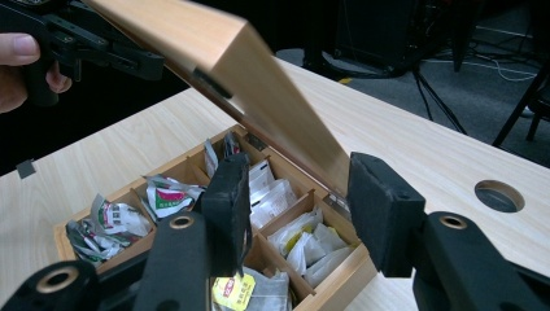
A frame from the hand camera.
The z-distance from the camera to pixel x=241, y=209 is 0.081 metres.
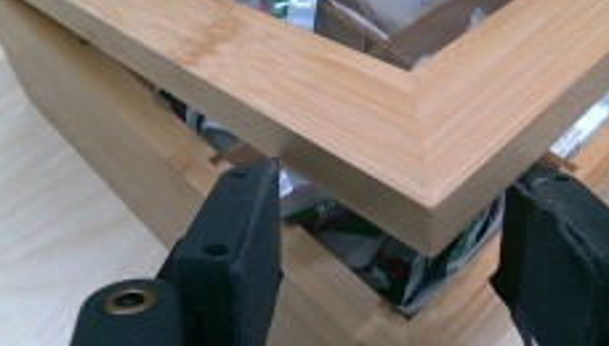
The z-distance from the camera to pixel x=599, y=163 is 0.158 metres.
